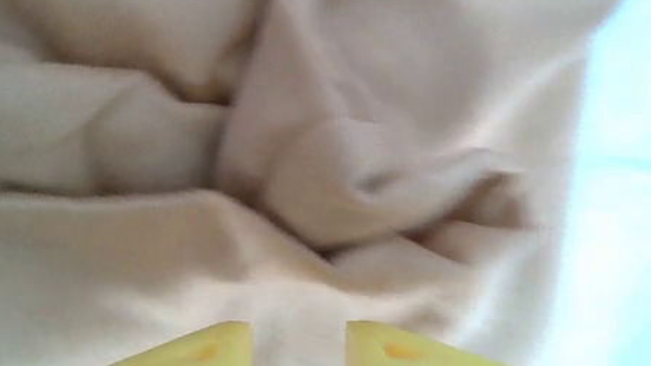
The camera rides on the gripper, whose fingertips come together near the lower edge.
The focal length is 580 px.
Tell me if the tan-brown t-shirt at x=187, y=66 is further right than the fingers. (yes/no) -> no
